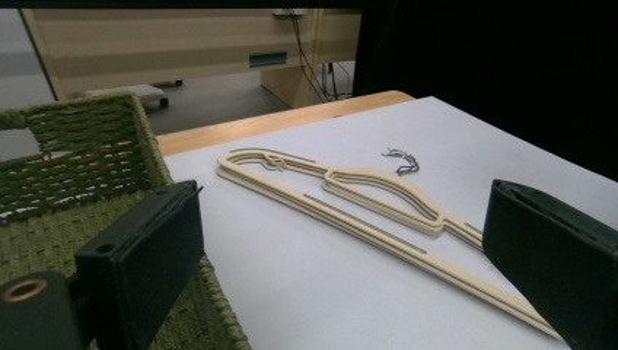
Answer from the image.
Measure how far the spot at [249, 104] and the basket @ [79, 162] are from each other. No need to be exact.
175 centimeters.

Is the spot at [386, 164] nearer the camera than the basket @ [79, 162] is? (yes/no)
No.

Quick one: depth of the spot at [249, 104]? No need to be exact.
202 centimeters.

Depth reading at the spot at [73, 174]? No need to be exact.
33 centimeters.

